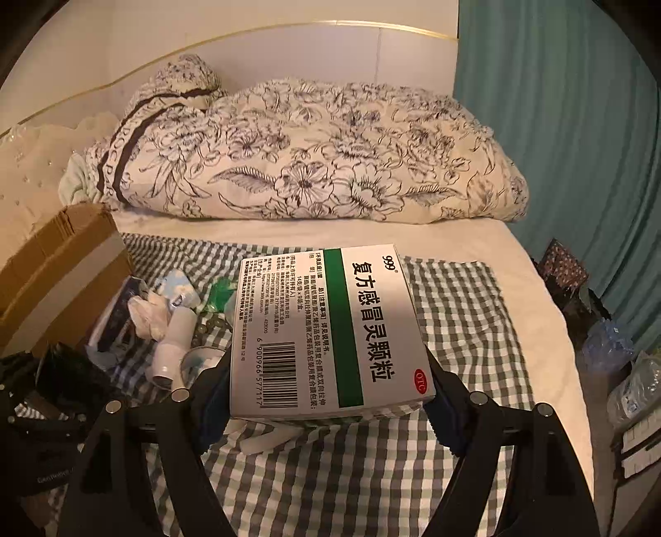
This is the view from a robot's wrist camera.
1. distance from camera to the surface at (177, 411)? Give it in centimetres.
Around 6.2 centimetres
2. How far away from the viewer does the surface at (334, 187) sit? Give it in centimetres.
Around 42.9 centimetres
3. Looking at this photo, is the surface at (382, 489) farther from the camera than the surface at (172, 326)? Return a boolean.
False
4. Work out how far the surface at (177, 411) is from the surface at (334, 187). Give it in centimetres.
Around 42.1 centimetres
